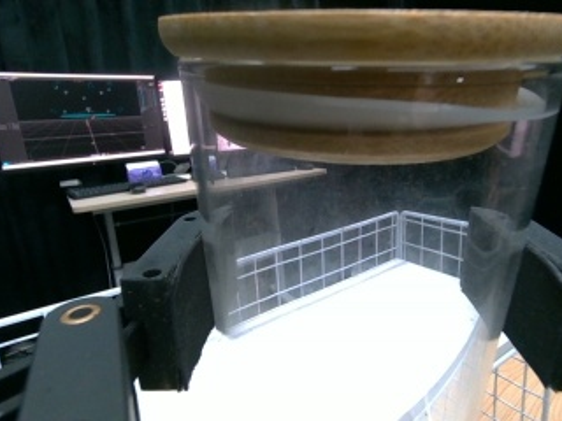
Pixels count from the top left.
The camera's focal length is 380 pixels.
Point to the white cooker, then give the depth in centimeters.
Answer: can't see any white cooker
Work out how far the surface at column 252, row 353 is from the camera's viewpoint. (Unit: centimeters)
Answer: 7.1
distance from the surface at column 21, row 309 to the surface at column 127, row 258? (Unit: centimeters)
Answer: 45.3
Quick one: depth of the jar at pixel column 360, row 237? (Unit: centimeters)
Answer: 5.8
